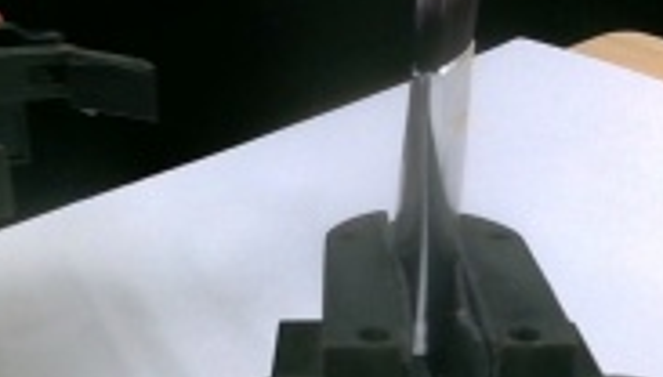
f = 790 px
Q: Give the 3D distance separating the spot at pixel x=110, y=244 and the spot at pixel x=592, y=172.
A: 28.1 cm
Q: How far would I have to move to get from the spot at pixel x=153, y=306 to the spot at pixel x=378, y=360 in a straight line?
A: 34.5 cm
Q: farther from camera: the spot at pixel x=313, y=157 or the spot at pixel x=153, y=306?
A: the spot at pixel x=313, y=157
Q: What's the depth of the spot at pixel x=208, y=172 in this frame?
A: 53.0 cm
Q: With the spot at pixel x=110, y=244 as zero, what's the depth of the spot at pixel x=494, y=92?
A: 7.8 cm
